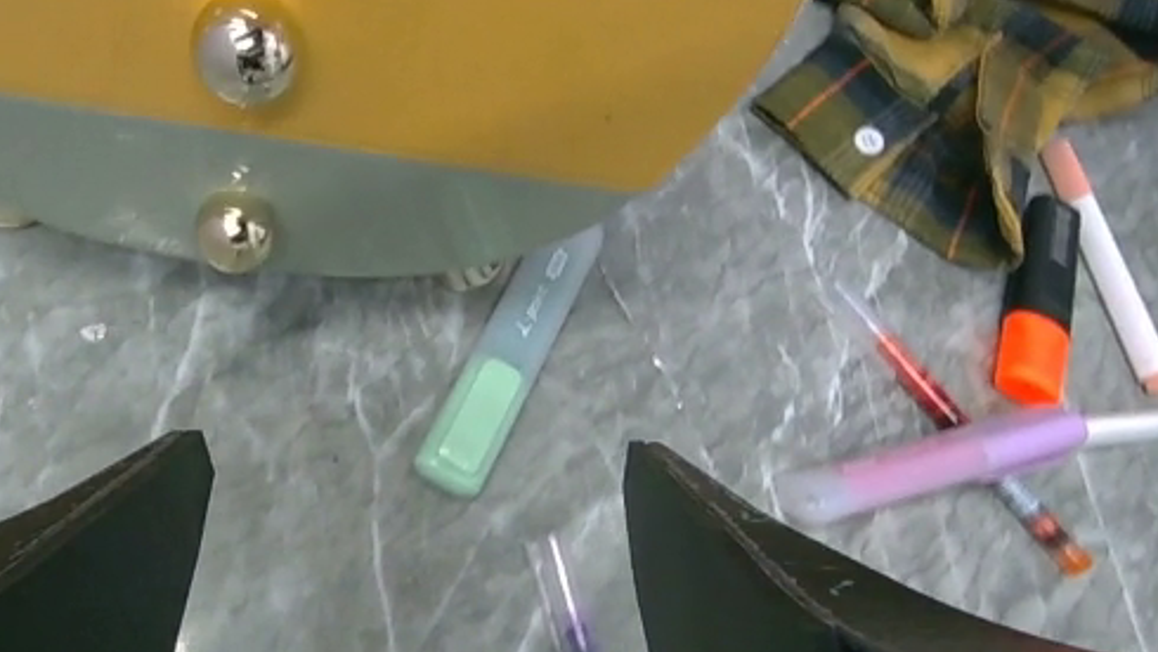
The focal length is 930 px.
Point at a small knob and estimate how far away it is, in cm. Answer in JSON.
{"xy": [235, 225], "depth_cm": 25.3}
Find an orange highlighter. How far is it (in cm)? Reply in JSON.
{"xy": [1038, 289], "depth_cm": 38.2}
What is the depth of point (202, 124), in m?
0.224
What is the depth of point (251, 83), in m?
0.189
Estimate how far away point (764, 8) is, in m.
0.190
